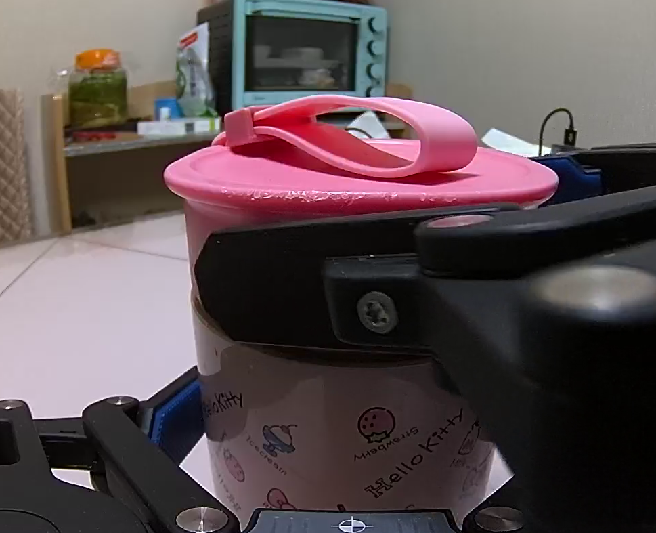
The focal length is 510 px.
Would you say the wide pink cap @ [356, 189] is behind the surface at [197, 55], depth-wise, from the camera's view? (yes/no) No
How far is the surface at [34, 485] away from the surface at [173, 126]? About 0.995 meters
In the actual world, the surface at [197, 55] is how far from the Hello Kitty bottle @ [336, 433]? About 1.130 meters
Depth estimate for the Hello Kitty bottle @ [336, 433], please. About 0.085 meters
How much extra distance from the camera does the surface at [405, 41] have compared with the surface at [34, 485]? About 1.138 meters
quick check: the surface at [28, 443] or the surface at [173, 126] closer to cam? The surface at [28, 443]
